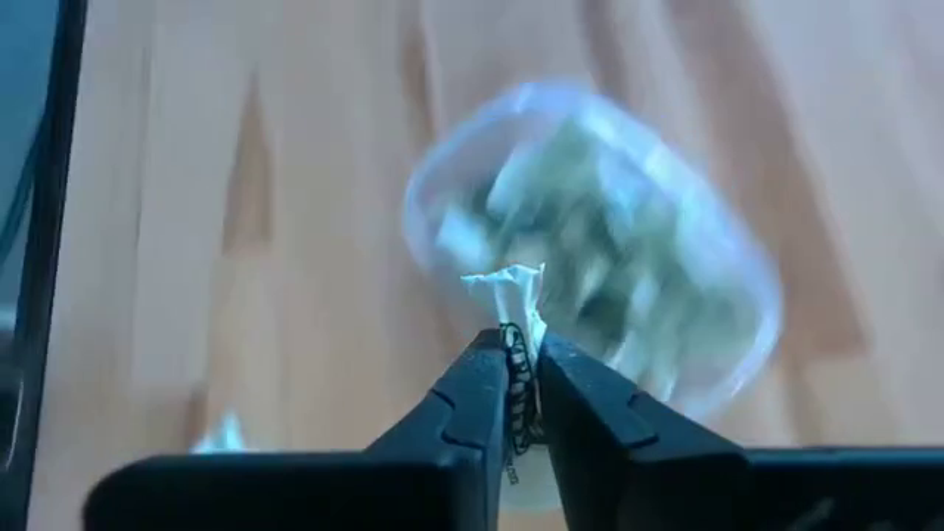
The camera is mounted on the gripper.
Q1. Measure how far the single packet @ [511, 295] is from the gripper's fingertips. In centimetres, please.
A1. 1.6 centimetres

